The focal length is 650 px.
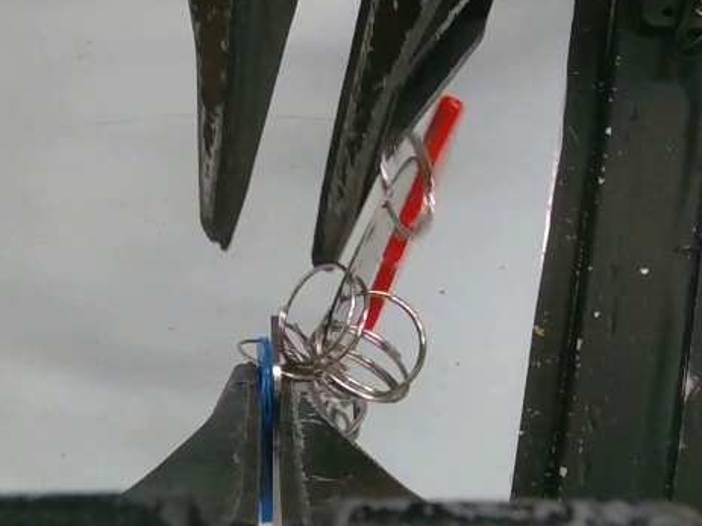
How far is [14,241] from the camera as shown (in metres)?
0.471

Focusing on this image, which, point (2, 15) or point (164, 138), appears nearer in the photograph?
point (164, 138)

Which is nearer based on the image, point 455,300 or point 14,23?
point 455,300

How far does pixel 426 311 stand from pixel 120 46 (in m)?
0.305

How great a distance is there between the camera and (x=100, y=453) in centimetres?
43.3

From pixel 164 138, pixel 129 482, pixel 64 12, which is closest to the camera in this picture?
pixel 129 482

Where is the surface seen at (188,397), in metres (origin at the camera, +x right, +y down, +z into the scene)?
(-0.112, 0.092, 0.433)

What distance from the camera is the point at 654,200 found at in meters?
0.417

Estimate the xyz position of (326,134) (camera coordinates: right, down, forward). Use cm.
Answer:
(-1.8, -8.8, 45.5)

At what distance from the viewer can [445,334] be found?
420 millimetres

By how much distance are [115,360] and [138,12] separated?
26.4cm

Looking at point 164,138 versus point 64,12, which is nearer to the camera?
point 164,138

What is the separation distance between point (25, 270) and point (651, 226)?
42.7 centimetres

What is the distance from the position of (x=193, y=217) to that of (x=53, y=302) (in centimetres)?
12.2

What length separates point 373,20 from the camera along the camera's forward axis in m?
0.122

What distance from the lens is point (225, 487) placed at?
0.254 feet

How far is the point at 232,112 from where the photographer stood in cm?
13.4

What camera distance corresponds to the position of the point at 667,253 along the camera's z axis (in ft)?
1.351

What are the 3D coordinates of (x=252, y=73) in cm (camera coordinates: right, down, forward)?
(-2.1, -4.0, 13.9)

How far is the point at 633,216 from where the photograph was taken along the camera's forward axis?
41.7 cm

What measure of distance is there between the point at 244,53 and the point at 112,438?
37.4 centimetres

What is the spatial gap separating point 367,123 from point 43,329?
0.405 metres

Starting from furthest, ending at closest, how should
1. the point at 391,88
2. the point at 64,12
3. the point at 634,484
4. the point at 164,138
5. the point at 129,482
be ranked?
1. the point at 64,12
2. the point at 164,138
3. the point at 129,482
4. the point at 634,484
5. the point at 391,88
